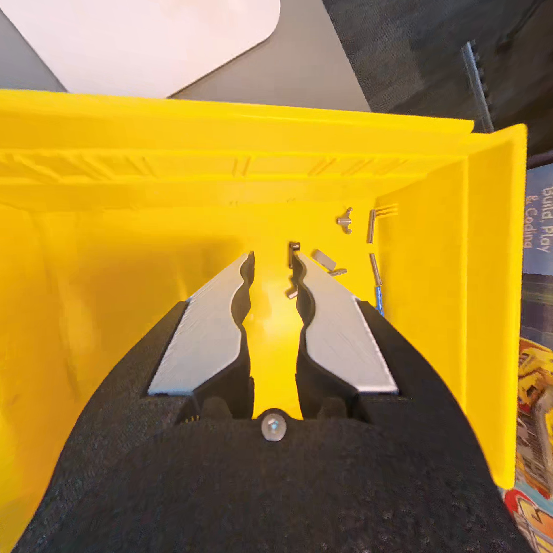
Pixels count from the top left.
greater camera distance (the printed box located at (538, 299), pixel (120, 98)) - the printed box located at (538, 299)
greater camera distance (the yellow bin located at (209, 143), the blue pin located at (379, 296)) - the blue pin
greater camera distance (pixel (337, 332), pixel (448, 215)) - pixel (448, 215)
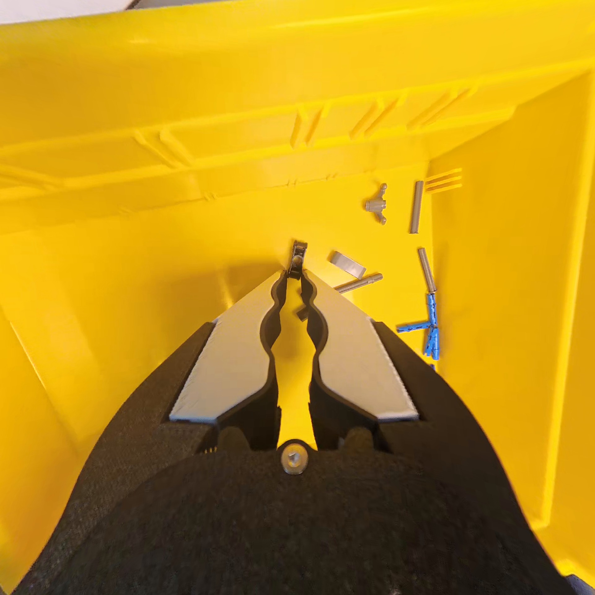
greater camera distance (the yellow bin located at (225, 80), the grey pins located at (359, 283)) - the grey pins
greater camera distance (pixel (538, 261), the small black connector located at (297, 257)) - the small black connector located at (297, 257)
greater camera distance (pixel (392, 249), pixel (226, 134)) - pixel (392, 249)
